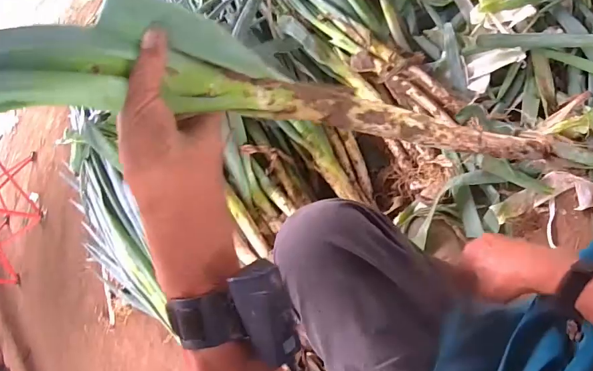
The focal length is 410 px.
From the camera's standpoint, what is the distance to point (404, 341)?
1.192 feet

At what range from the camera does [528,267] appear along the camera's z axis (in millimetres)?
349

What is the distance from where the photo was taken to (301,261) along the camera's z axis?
15.76 inches

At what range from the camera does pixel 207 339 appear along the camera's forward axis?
266 mm

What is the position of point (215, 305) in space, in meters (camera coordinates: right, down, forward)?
(-0.059, 0.078, 0.275)

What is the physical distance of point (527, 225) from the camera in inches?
27.12

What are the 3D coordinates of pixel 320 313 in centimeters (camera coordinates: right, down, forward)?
(2.0, 12.3, 38.7)

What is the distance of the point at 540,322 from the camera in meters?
0.373

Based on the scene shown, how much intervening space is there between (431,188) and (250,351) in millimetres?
579

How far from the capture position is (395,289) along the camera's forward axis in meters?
0.385

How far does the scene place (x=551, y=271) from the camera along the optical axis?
1.073 ft

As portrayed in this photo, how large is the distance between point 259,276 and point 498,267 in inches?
10.14

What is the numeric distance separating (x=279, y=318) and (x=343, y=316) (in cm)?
13.3

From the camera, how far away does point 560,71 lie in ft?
2.352

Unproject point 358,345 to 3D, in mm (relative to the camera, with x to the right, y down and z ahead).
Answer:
(55, 151, 369)
